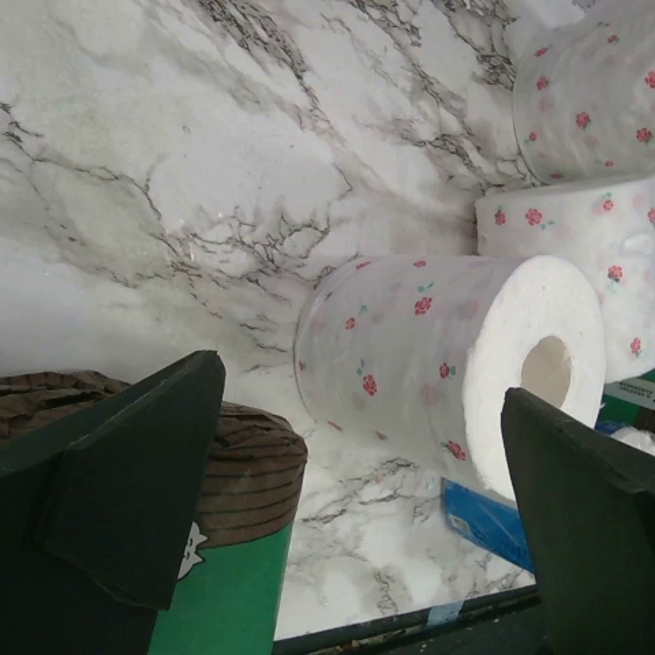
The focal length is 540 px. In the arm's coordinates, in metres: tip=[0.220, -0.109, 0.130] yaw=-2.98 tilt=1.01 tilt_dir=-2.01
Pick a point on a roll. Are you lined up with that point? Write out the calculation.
Roll: pixel (415, 344)
Spot straight below the gripper: (178, 356)
Offset right in the image: about 0.063 m
Offset up in the image: about 0.007 m
Image right, in the arm's axes = (cos(yaw), sin(yaw)) = (cos(-2.98), sin(-2.98)) = (-0.987, -0.161)
Image up, in the arm's axes = (-sin(yaw), cos(yaw)) = (0.161, -0.987)
Move = offset right * image right + offset up * image up = 0.063 * (-0.987, -0.161) + 0.007 * (0.161, -0.987) = (-0.061, -0.017) m
Target = tip + move = (0.220, -0.109) + (-0.061, -0.017) = (0.159, -0.126) m
Length of the move = sqrt((-0.061)^2 + (-0.017)^2) = 0.063 m
Lined up (within 0.02 m)? 0.063 >= 0.02, so no
